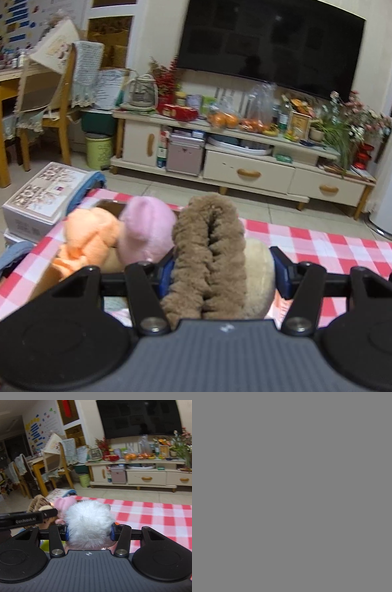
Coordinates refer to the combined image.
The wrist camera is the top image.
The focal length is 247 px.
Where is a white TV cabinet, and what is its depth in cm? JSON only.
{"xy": [245, 158], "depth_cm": 138.5}
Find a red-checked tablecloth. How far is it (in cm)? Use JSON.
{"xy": [323, 243], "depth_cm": 53.3}
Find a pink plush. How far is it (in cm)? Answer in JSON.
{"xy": [146, 230], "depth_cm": 26.1}
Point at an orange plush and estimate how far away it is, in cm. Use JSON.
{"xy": [87, 237], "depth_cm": 24.1}
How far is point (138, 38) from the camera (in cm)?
138.6
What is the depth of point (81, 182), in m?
0.56
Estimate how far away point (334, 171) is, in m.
1.42
